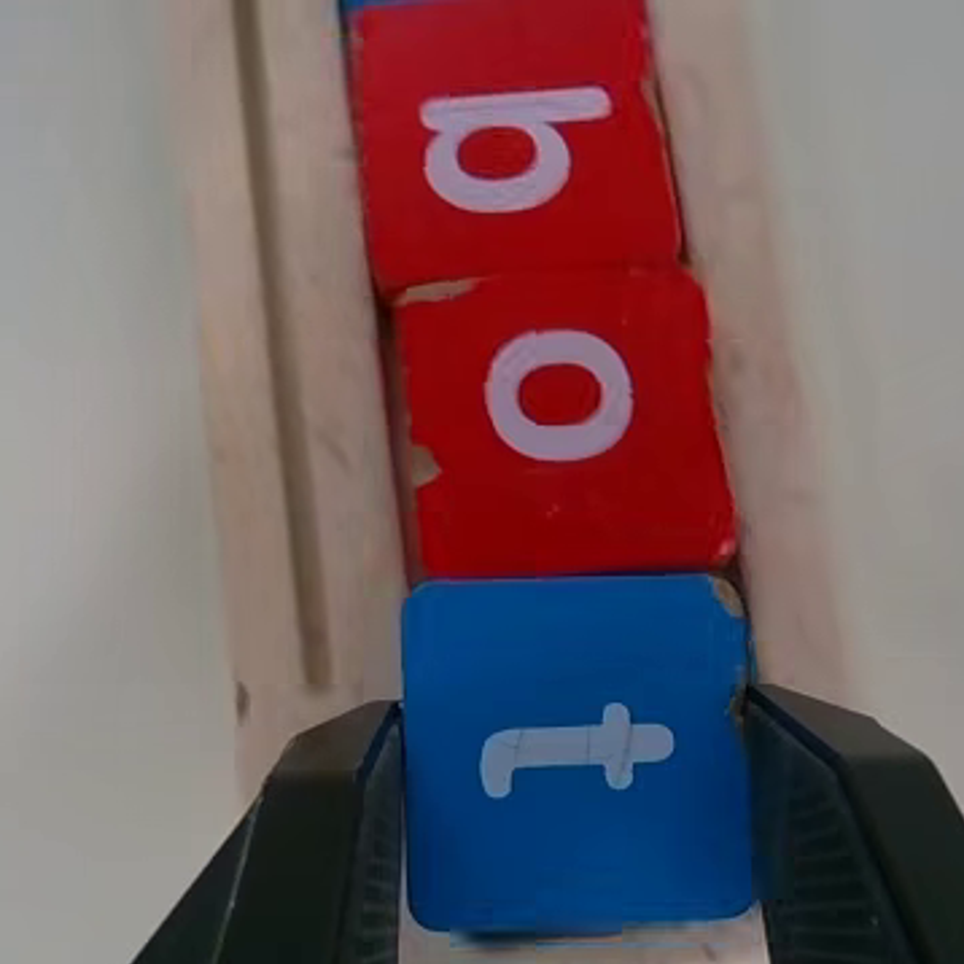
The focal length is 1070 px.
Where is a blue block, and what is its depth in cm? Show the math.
Location: (604, 817)
Edges: (573, 580), (581, 930)
Span in pixels = √((581 − 573)² + (930 − 580)²) = 350 px
Actual span ≈ 3.1 cm
Depth = focal length × actual span / span in pixels = 1070 × 3.1 / 350 = 9.5 cm
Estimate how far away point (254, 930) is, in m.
0.07
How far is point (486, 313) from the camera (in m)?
0.10
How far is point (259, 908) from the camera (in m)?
0.07
